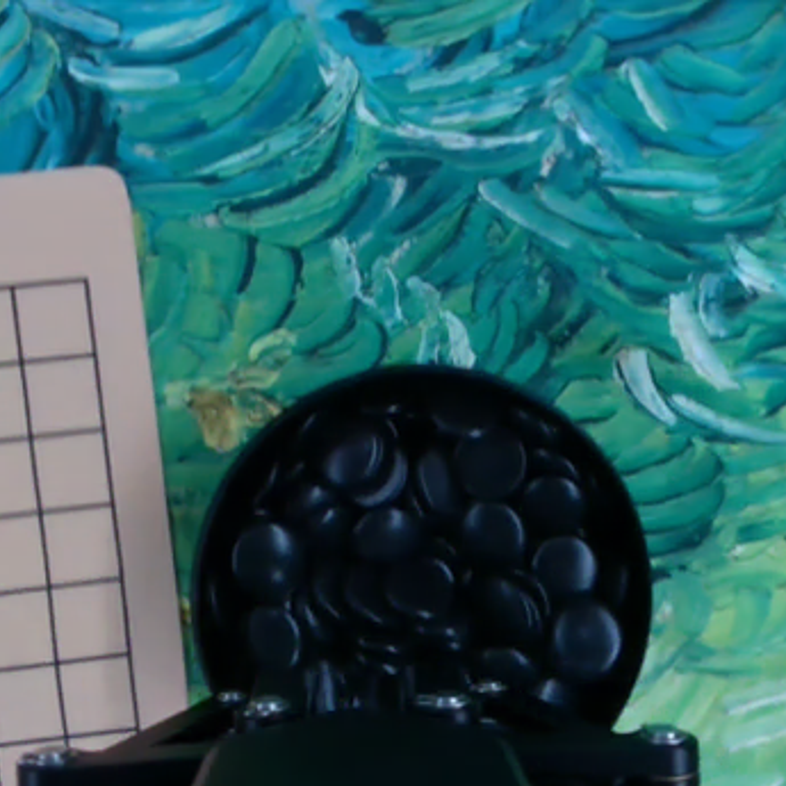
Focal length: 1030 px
Operator: For a two-finger grasp, how wide is the black bowl at <424, 536>? Don't use digits.
Robot: Three inches.
Operator: How long is the black bowl at <424, 536>, as best you can tell? Don't use digits.
Robot: Five inches.
Operator: What is the depth value of the black bowl at <424, 536>? Don't use digits.
Robot: Twelve inches.
